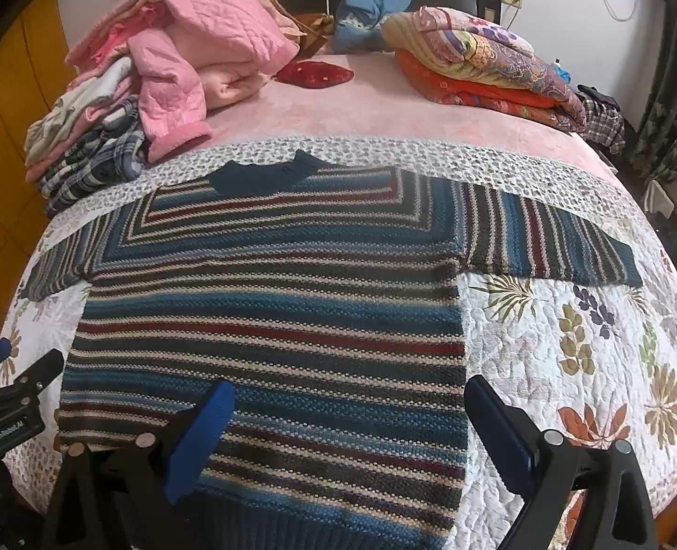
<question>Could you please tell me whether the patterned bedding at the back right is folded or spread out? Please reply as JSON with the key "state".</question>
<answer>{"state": "folded"}</answer>
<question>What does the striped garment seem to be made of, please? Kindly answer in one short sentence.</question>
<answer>It seems to be made of knitted yarn.</answer>
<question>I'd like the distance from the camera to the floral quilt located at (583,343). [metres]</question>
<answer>0.244 metres.</answer>
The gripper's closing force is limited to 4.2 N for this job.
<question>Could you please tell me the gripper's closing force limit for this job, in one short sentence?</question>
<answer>The closing force limit is 4.2 N.</answer>
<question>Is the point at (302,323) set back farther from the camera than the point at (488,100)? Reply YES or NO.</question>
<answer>NO.</answer>
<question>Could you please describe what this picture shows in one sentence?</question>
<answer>A striped sweater is spread out on a bed with a leaf-patterned cover, with piles of fabric and bedding behind it and black and blue robot grippers in the foreground.</answer>
